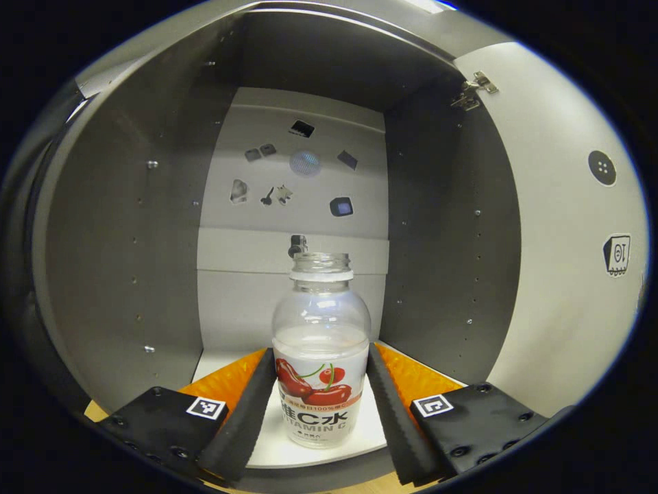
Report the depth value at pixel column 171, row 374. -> 14.7cm.
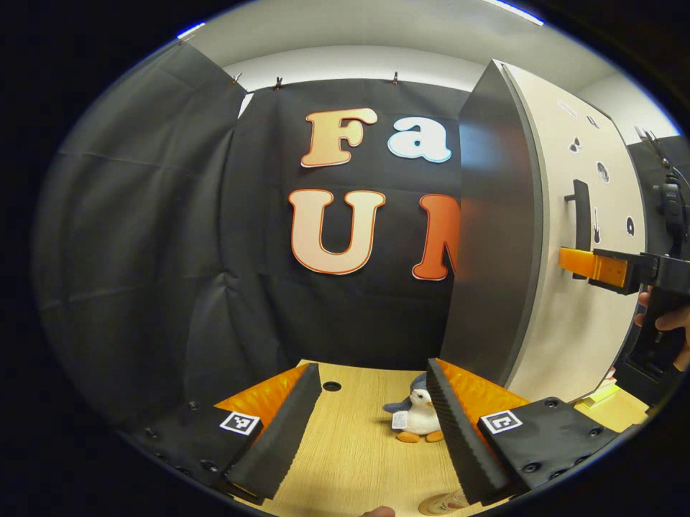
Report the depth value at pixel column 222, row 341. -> 71.4cm.
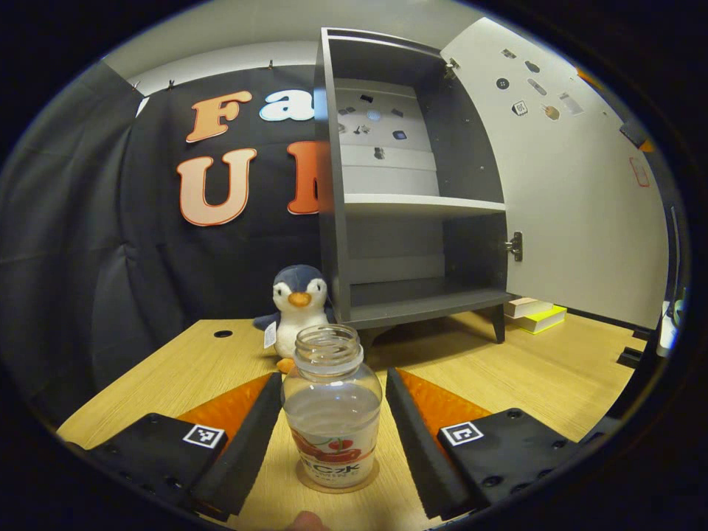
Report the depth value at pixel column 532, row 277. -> 35.1cm.
